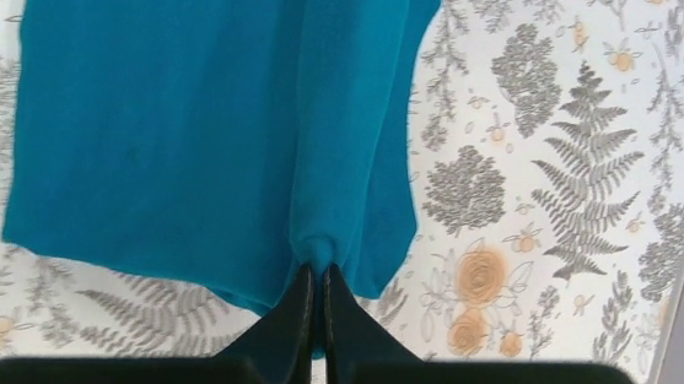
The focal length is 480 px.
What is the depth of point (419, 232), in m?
0.31
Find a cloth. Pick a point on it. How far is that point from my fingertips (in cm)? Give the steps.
Where the fingertips would meet: at (320, 276), depth ≈ 14.9 cm
Cloth: at (219, 147), depth ≈ 23.4 cm
Ahead = object depth - fingertip depth = 23.4 - 14.9 = 8.5 cm
Right of the fingertips ≈ -5.0 cm
Down from the fingertips ≈ -5.1 cm
Distance = √(ahead² + right² + down²) = √(8.5² + (-5.0)² + (-5.1)²) = 11.1 cm
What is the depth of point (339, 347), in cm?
8.4
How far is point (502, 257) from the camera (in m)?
0.34
